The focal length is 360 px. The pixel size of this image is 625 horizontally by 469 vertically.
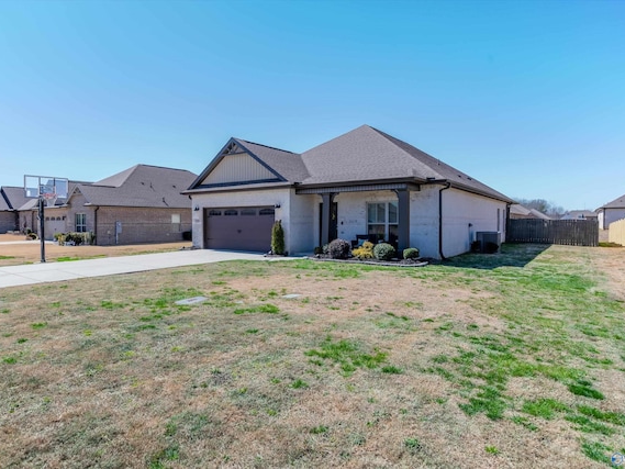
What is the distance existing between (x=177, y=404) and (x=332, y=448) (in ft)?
5.01

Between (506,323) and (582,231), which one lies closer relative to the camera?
(506,323)

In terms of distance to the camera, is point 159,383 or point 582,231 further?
point 582,231

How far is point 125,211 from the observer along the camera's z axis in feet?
88.8

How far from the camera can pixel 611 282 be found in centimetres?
1014

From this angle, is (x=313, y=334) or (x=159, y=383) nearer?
(x=159, y=383)

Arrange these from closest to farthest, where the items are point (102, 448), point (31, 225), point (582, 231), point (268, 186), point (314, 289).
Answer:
1. point (102, 448)
2. point (314, 289)
3. point (268, 186)
4. point (582, 231)
5. point (31, 225)

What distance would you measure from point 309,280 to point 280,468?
7.70 m

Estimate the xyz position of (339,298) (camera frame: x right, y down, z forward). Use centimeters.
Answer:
(60, 141, 789)

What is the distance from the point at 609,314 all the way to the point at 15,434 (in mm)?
8720

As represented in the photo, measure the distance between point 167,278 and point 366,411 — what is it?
8.70 meters

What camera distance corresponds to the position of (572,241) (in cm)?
2454

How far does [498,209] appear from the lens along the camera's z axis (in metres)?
25.4

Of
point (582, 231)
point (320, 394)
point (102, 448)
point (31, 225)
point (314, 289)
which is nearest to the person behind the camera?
point (102, 448)

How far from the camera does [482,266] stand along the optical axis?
13341 millimetres

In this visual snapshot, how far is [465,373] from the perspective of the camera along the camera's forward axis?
4.03 metres

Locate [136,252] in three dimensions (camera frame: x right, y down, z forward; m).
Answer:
(-9.83, 0.98, 19.71)

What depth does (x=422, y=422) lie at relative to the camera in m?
3.06

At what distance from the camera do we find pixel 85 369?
13.2ft

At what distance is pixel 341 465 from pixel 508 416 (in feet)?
5.41

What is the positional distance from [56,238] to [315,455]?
33.4 metres

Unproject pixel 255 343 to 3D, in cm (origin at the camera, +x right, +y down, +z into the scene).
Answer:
(-80, 151, 495)

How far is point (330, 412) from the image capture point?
319cm
